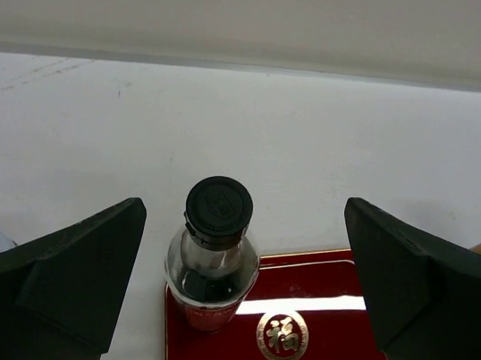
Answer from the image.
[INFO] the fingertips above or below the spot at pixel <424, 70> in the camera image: below
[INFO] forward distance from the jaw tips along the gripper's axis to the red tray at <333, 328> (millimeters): 23
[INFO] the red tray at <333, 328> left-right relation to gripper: right
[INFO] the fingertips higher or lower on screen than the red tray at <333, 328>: higher
